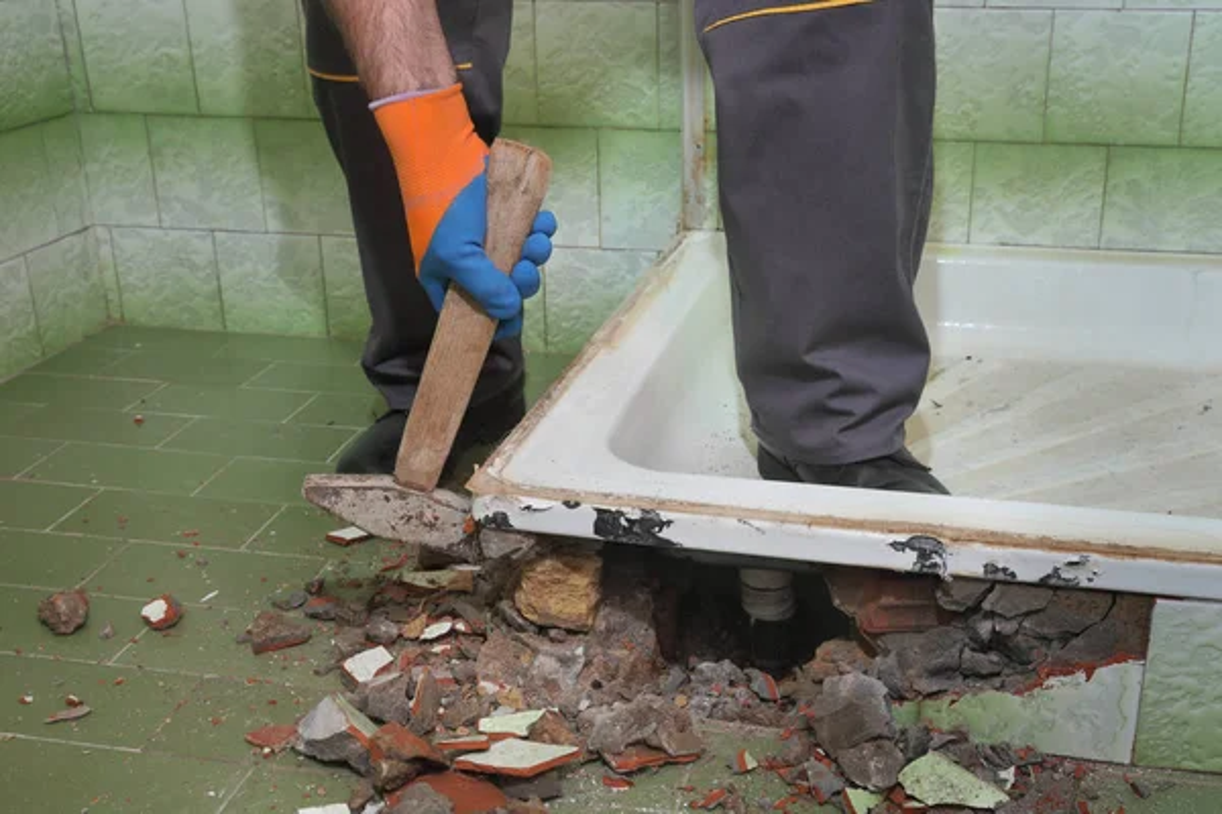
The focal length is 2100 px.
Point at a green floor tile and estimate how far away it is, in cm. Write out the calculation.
Pixel: (200, 574)
Endpoints: (96, 574), (314, 574)
Size in the image = 314 - 96 = 218 px
Actual size ~ 21.6 cm
Depth = focal length * actual size / size in the image = 2100 * 21.6 / 218 = 208.1 cm
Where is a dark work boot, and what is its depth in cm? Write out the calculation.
Pixel: (858, 473)
Endpoints: (760, 467), (946, 487)
Size in the image = sqrt((946 - 760)**2 + (487 - 467)**2) = 187 px
Actual size ~ 17.1 cm
Depth = focal length * actual size / size in the image = 2100 * 17.1 / 187 = 192.0 cm
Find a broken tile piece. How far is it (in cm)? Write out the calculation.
Pixel: (518, 758)
Endpoints: (455, 764), (579, 753)
Size in the image = sqrt((579 - 455)**2 + (764 - 753)**2) = 124 px
Actual size ~ 10.2 cm
Depth = focal length * actual size / size in the image = 2100 * 10.2 / 124 = 172.7 cm
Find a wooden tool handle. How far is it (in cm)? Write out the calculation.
Pixel: (469, 320)
Endpoints: (412, 487), (530, 149)
Size in the image = sqrt((530 - 412)**2 + (487 - 149)**2) = 358 px
Actual size ~ 31.8 cm
Depth = focal length * actual size / size in the image = 2100 * 31.8 / 358 = 186.5 cm
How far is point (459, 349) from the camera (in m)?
1.86
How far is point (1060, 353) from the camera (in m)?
2.44
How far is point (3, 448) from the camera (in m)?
2.40
